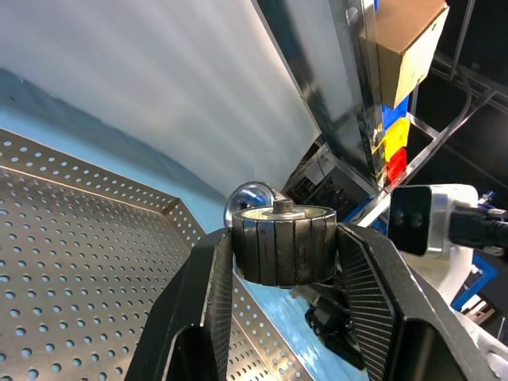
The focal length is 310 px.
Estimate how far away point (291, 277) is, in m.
0.092
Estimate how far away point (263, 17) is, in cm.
66.3
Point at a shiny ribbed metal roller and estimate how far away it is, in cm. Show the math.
Position in the image: (284, 240)
Opposite edges: (233, 243), (334, 243)
Apparent span = 334 - 233 = 101 px
Physical span ≈ 3.2 cm
Depth = focal length * physical span / apparent span = 310 * 3.2 / 101 = 9.8 cm
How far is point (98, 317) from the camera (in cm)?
26.7
